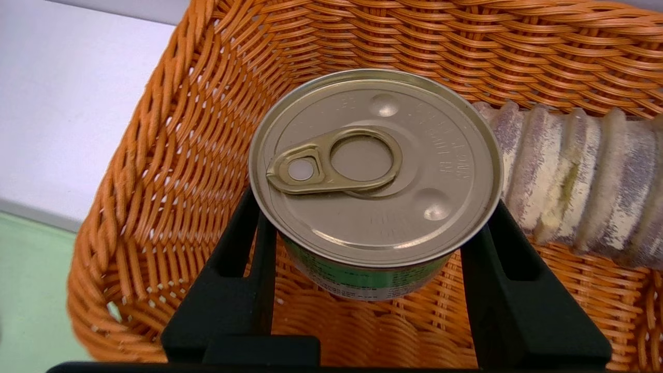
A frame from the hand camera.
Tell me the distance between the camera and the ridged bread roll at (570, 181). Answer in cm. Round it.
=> 15
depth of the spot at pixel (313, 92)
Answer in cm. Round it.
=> 12
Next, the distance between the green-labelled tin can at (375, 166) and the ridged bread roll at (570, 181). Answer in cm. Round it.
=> 11
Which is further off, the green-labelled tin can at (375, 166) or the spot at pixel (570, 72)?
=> spot at pixel (570, 72)
